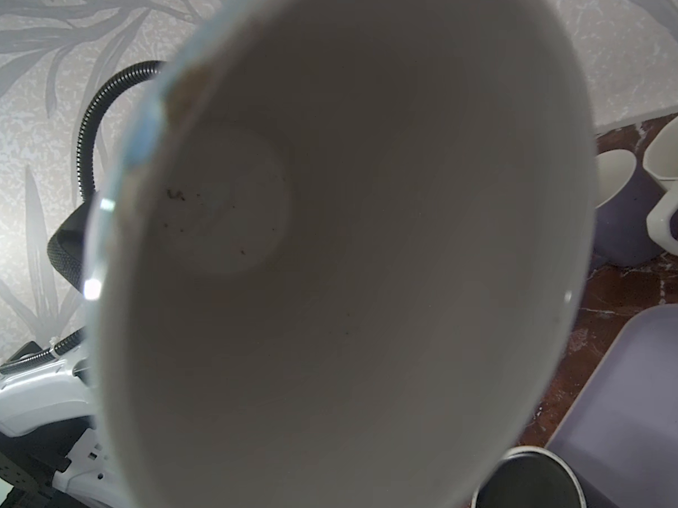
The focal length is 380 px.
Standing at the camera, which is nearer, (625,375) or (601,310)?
(625,375)

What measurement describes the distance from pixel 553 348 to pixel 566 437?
0.34 metres

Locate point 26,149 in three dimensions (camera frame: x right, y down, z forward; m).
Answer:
(-0.568, -0.178, 0.657)

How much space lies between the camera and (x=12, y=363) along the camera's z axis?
362 millimetres

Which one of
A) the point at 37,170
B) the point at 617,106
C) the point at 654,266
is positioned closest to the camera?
the point at 654,266

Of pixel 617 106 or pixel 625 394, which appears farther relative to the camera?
pixel 617 106

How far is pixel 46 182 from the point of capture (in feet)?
2.20

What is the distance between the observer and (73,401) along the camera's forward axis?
0.31m

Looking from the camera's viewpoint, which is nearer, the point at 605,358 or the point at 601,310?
the point at 605,358

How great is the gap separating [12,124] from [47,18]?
0.19m

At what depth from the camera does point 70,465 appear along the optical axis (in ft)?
1.29

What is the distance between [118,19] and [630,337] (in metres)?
0.89

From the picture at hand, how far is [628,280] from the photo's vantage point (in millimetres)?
412

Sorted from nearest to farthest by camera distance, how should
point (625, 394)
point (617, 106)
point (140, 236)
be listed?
point (140, 236) → point (625, 394) → point (617, 106)

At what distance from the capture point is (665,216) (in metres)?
0.30

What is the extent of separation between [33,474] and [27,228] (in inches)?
18.47

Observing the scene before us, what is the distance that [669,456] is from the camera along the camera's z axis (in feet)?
0.95

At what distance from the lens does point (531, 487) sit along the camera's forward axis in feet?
0.30

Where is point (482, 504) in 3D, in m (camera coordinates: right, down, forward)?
(0.101, 0.166, 0.273)

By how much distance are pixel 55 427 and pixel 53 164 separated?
0.48m

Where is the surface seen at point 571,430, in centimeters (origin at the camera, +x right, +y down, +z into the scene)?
(21.1, 15.1, 35.5)

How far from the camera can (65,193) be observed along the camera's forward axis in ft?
2.23

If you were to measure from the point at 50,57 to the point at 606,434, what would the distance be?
943 mm
